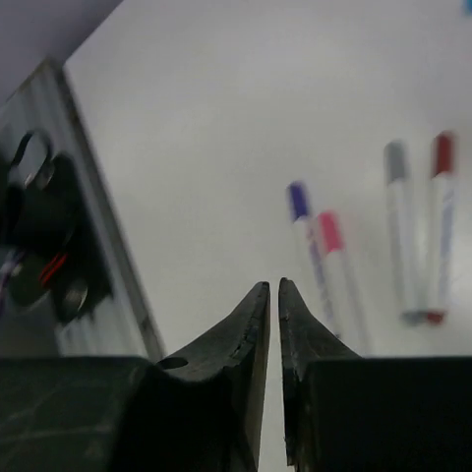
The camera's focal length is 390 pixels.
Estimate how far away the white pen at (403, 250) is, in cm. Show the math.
Physical size: about 13.0 cm
Edges: (394, 141), (410, 322)
Size in the image = sqrt((410 - 394)^2 + (322 - 141)^2) = 182 px
Depth = focal length * physical size / size in the image = 390 * 13.0 / 182 = 27.9 cm
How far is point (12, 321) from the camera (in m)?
0.41
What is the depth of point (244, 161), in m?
0.34
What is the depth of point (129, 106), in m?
0.44
